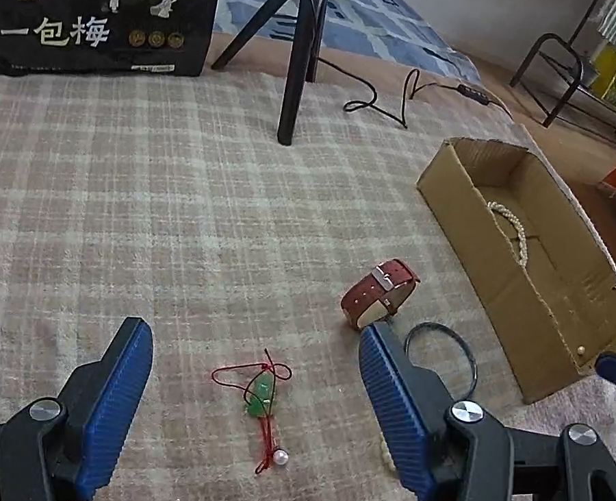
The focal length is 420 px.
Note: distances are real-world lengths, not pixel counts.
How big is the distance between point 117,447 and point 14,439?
0.98 inches

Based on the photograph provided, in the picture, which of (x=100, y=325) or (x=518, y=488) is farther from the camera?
(x=100, y=325)

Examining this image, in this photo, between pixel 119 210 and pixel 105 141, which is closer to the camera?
pixel 119 210

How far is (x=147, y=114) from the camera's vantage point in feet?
1.17

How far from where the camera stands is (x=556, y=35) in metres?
1.58

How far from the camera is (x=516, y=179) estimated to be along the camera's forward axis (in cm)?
48.4

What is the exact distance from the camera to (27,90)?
31.8 cm

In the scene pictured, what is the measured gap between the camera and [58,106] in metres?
0.32

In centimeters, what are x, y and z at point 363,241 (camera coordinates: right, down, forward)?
(4.7, -0.7, 35.9)

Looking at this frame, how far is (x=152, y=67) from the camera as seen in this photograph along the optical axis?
38.1 centimetres

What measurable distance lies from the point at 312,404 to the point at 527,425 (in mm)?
200

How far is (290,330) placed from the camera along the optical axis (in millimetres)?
283

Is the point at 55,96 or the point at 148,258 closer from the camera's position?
the point at 148,258

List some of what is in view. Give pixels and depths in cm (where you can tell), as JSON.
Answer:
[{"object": "checked blanket", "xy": [12, 234], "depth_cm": 23.9}, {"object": "tripod", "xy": [306, 62]}, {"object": "red-cord green pendant", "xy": [262, 395]}, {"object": "black bag", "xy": [105, 7], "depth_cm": 32.0}]

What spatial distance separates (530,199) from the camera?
0.47 meters

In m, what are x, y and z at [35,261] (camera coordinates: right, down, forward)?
(-0.177, 0.010, 0.236)

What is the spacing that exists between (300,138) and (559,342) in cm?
30.4

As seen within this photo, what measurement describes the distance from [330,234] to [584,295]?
12.42 inches
